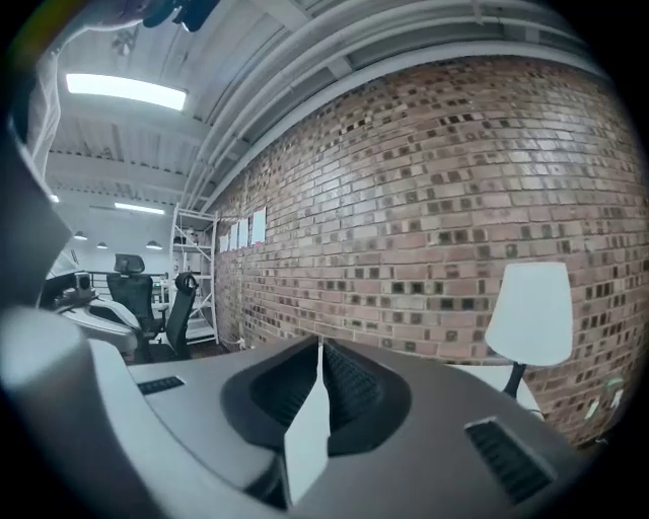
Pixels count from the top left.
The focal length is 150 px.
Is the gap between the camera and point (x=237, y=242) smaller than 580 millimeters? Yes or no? no
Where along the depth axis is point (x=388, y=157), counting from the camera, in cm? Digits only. 58.6
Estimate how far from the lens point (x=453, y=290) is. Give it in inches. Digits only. 17.0
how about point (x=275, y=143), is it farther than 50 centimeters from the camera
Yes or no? yes
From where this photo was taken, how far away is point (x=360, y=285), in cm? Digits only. 64.8
